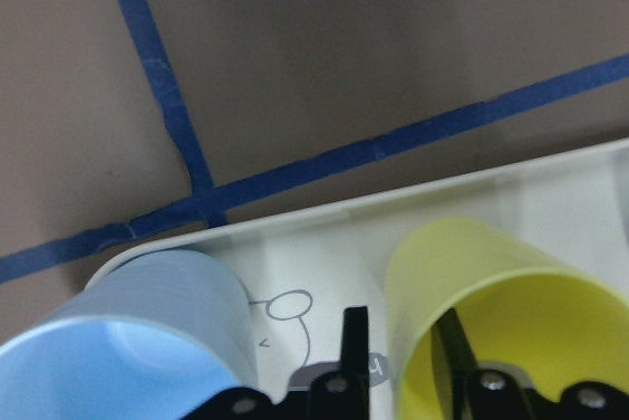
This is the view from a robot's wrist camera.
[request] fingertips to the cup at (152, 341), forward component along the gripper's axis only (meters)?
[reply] Estimated 0.042m.
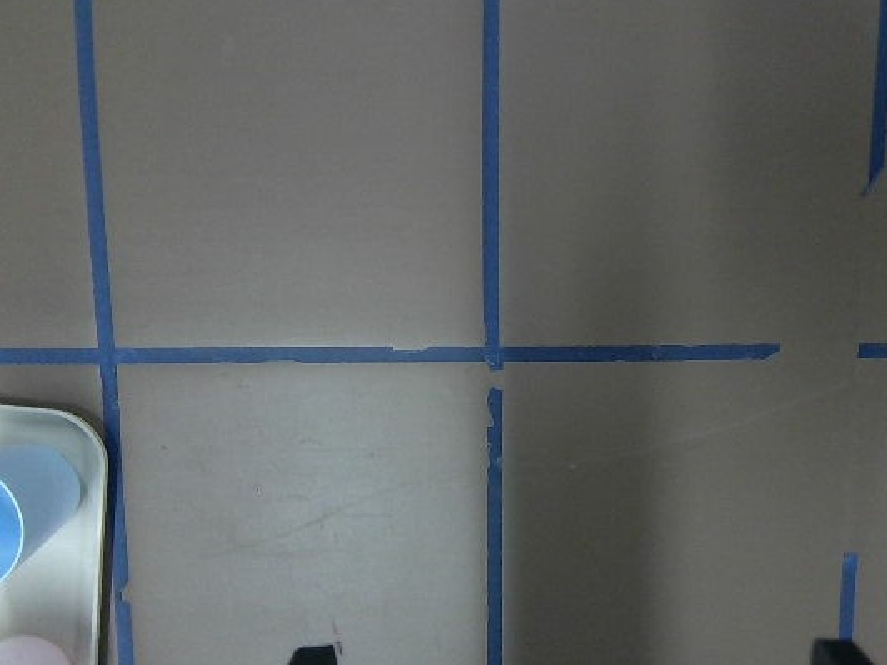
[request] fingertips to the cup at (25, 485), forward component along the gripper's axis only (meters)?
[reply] Estimated 0.262m.
